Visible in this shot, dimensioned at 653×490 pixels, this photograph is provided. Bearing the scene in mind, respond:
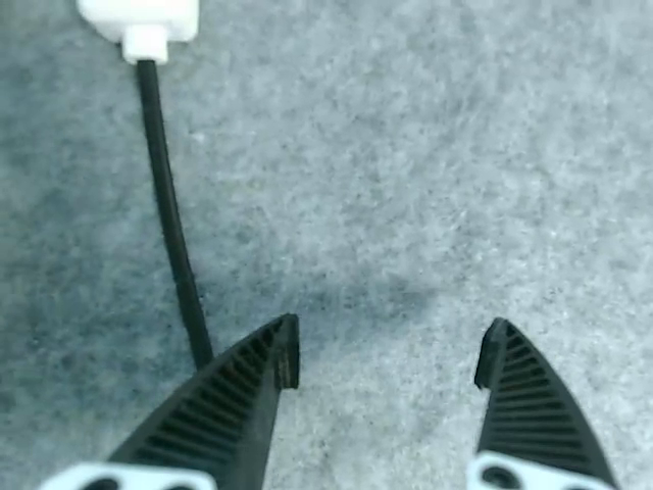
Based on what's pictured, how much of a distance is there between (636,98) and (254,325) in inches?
5.47

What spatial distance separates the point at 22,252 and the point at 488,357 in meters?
0.135

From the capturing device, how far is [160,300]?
0.138 m

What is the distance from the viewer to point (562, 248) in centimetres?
14.4

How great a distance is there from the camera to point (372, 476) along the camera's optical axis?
14.2 centimetres

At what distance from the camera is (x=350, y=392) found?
5.59 inches

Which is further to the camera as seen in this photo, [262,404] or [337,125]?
[337,125]

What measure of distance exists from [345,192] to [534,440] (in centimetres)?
8.5

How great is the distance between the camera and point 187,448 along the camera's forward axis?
81 millimetres

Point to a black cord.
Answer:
[168, 204]

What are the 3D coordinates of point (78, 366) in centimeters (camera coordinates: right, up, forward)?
(-7.8, -3.6, 13.8)

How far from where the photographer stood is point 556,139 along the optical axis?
14.4 cm

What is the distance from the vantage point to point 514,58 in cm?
14.3

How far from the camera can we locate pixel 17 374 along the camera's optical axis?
0.449 feet

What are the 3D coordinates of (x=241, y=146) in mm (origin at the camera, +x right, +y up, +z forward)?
(-30, 30, 140)

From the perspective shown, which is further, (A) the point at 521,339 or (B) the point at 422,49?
(B) the point at 422,49

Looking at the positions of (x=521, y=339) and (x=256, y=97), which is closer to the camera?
(x=521, y=339)

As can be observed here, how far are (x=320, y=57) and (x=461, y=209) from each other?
6.4 cm
